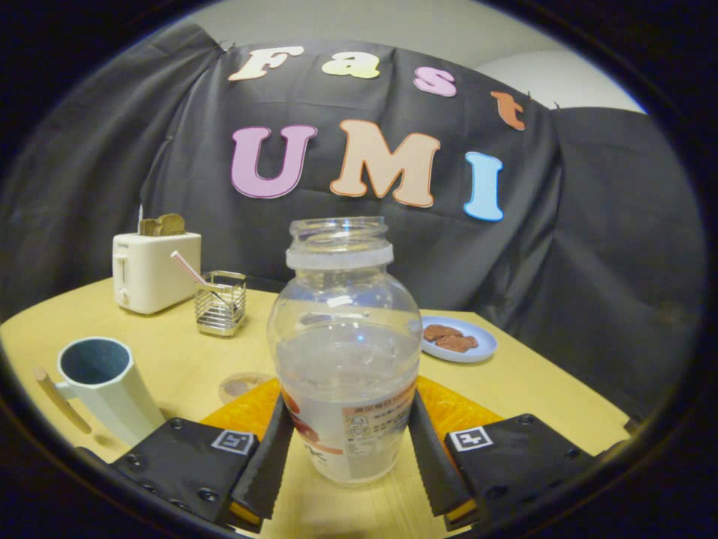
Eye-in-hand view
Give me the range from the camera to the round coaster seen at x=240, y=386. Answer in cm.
23.1 centimetres
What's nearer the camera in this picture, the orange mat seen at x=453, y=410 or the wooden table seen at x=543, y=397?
The orange mat
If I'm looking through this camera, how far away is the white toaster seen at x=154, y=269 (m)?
0.348 metres
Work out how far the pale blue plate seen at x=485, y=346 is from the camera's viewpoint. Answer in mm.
418 millimetres
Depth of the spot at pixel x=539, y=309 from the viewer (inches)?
29.4 inches
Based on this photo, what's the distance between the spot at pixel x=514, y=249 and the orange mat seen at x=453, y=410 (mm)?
842 millimetres
